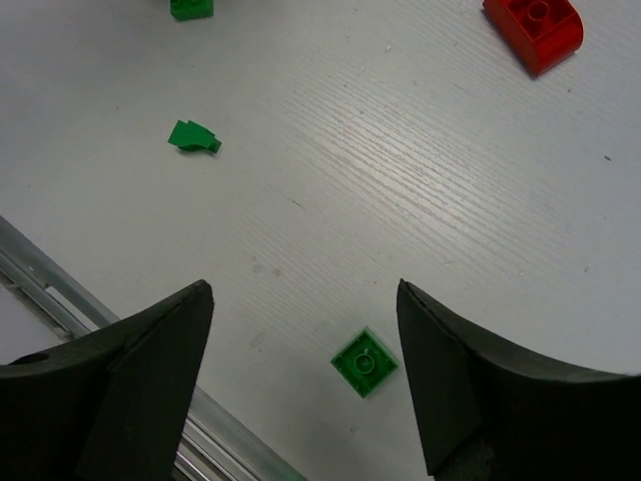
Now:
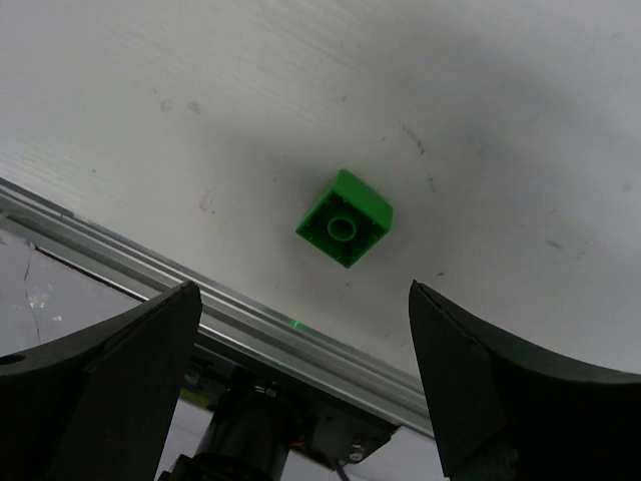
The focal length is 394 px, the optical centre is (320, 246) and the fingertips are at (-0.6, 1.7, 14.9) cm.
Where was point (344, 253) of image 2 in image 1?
[362, 384]
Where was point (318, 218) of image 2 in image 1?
[350, 352]
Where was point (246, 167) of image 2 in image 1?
[299, 317]
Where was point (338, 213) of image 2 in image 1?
[363, 351]
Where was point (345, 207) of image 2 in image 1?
[369, 347]
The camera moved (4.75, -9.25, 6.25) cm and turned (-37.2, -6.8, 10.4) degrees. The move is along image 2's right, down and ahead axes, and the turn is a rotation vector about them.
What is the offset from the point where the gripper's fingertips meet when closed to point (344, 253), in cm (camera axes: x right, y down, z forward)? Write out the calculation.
Match in image 1: (362, 384)
Lens distortion: small
Corrected for the turn = (362, 384) rotated by (37.2, 6.8, -10.4) degrees = (412, 105)
Parallax in y = 105 - 253 = -148 px
Pixels from centre = 105 - 246 = -141 px
Depth = (focal length × move down - pixels from centre × move ahead) / parallax = (394 × (-9.25) - (-141) × 6.25) / (-148) = (-3644.5 - (-881.25)) / (-148) = -2763.25 / (-148) = 18.7 cm
Right of the camera = (x - centre x) × depth / focal length = (344 - 320) × 18.7 / 394 = 1.1 cm
Down from the camera = (y - centre y) × depth / focal length = (253 - 246) × 18.7 / 394 = 0.3 cm
From the fingertips = (right, down, depth) - fingertips = (1.1, 0.3, 18.7) - (-0.6, 1.7, 14.9) = (1.7, -1.4, 3.8) cm
Between the fingers? no
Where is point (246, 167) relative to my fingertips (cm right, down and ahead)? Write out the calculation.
Match in image 1: (299, 317)
Lens distortion: small
Corrected for the turn = (299, 317) rotated by (37.2, 6.8, -10.4) degrees = (336, 45)
Parallax in y = 45 - 167 = -122 px
Pixels from centre = 45 - 246 = -201 px
Depth = (focal length × move down - pixels from centre × move ahead) / parallax = (394 × (-9.25) - (-201) × 6.25) / (-122) = (-3644.5 - (-1256.25)) / (-122) = -2388.25 / (-122) = 19.6 cm
Right of the camera = (x - centre x) × depth / focal length = (246 - 320) × 19.6 / 394 = -3.7 cm
Down from the camera = (y - centre y) × depth / focal length = (167 - 246) × 19.6 / 394 = -3.9 cm
From the fingertips = (right, down, depth) - fingertips = (-3.7, -3.9, 19.6) - (-0.6, 1.7, 14.9) = (-3.1, -5.6, 4.7) cm
Between the fingers? no
